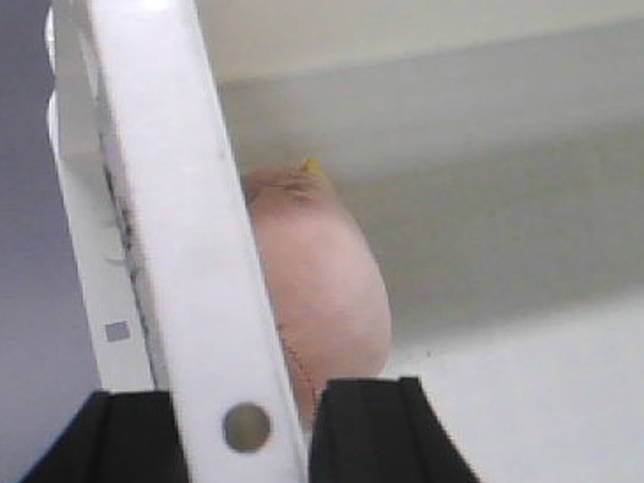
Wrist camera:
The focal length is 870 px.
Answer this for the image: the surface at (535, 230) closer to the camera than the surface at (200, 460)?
no
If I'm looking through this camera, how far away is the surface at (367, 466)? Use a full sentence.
The camera is separated from the surface at (367, 466) by 3.6 inches.
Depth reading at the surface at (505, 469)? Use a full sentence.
The image puts the surface at (505, 469) at a depth of 14.0 inches.
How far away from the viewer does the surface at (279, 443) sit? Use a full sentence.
From the lens, the surface at (279, 443) is about 4.0 inches away.
